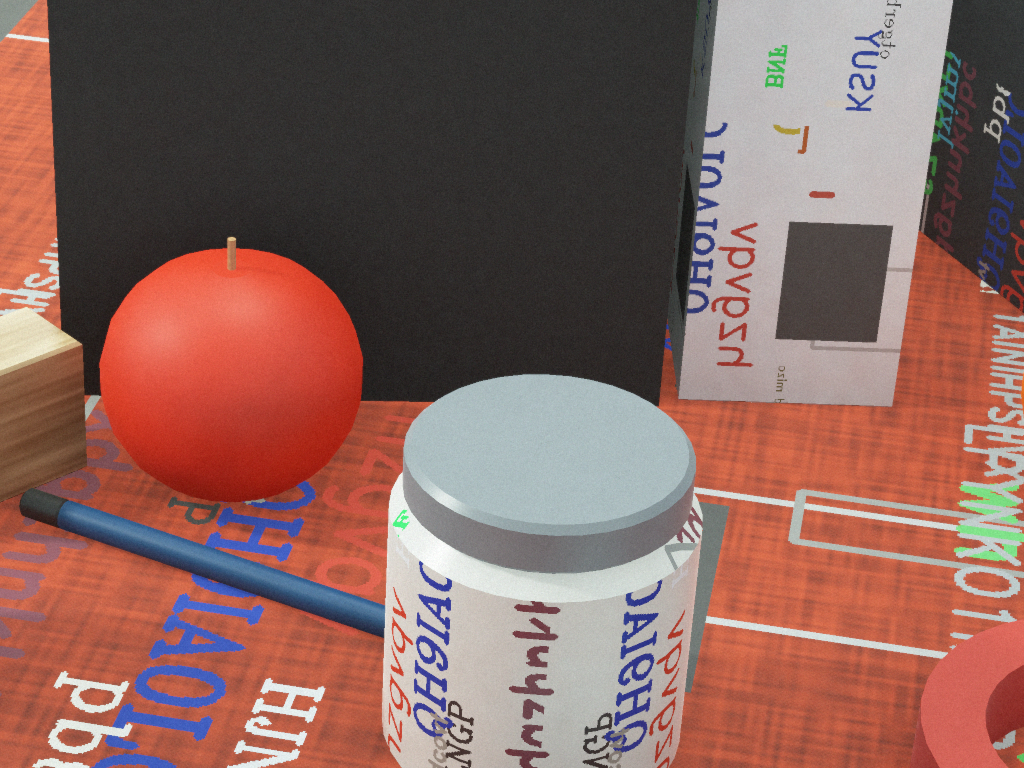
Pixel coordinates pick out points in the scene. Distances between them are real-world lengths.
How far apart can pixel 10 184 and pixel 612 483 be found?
0.412 meters

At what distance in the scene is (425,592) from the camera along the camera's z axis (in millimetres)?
669

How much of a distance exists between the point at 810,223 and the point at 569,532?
24.0 centimetres

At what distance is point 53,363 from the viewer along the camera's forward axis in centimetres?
80.5

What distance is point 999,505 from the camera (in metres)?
0.844

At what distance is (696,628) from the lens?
2.552 feet

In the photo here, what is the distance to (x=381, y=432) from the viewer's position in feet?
2.827

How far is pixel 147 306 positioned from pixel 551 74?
0.146 metres

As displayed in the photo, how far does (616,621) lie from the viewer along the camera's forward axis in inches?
26.07

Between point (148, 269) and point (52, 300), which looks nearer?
point (148, 269)

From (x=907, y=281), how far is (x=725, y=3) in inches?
4.68

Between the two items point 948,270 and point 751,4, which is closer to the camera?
point 751,4

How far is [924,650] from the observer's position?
774 millimetres

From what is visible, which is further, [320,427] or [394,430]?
[394,430]

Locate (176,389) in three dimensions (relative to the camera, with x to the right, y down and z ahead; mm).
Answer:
(-100, 2, 777)

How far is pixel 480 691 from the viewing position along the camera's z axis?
2.206ft

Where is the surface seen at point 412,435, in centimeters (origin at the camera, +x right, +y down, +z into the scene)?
(-2.6, 1.3, 68.0)
